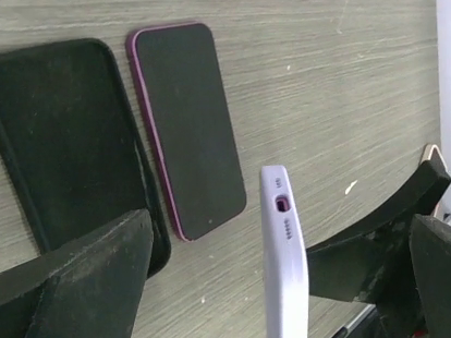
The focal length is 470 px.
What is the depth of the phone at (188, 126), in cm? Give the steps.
Real size ≈ 14.5 cm
Opposite edges: (166, 26), (212, 229)
Size in the image = √((212 - 166)² + (229 - 26)²) = 208 px
Distance = focal length × real size / size in the image = 470 × 14.5 / 208 = 32.8 cm
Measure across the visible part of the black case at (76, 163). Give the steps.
Real size ≈ 7.7 cm
Opposite edges: (14, 184), (141, 143)
Size in the image = √((141 - 14)² + (184 - 143)²) = 133 px
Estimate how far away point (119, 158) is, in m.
0.29
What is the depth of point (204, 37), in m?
0.34
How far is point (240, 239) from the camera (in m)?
0.39
